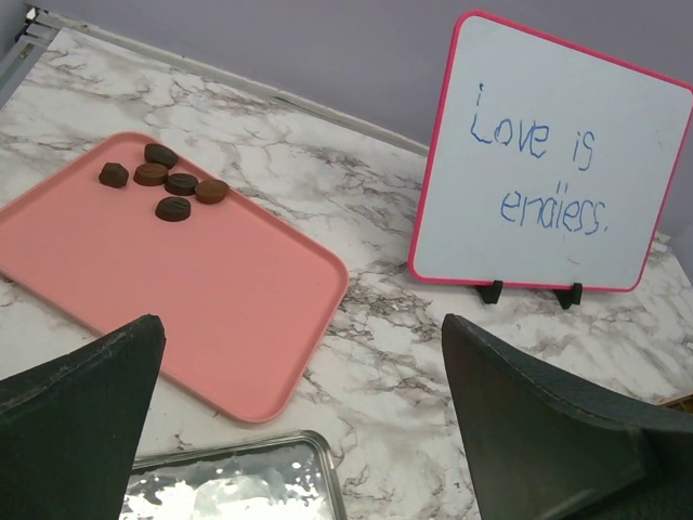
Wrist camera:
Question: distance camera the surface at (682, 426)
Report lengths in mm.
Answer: ~63 millimeters

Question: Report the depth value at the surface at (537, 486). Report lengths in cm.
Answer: ~8.7 centimeters

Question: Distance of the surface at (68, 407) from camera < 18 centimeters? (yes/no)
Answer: yes

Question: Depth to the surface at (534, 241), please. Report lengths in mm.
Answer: ~619 millimeters

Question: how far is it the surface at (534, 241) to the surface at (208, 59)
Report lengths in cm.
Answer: ~51.9 centimeters

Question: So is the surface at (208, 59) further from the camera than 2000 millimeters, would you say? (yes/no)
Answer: no

